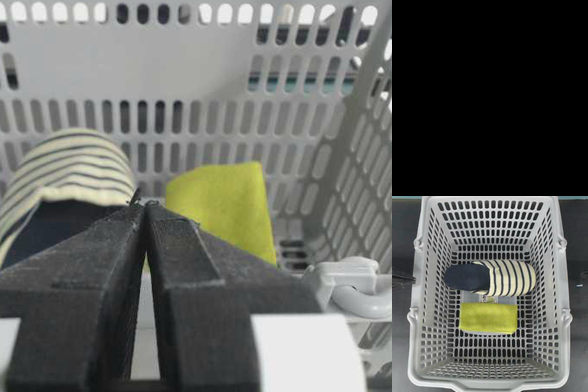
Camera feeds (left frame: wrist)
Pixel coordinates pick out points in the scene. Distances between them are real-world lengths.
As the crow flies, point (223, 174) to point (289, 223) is 0.14 m.
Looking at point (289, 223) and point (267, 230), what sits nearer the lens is point (267, 230).
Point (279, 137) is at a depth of 0.49 m.
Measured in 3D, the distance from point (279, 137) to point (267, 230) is 0.12 m.
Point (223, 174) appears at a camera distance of 0.44 m.
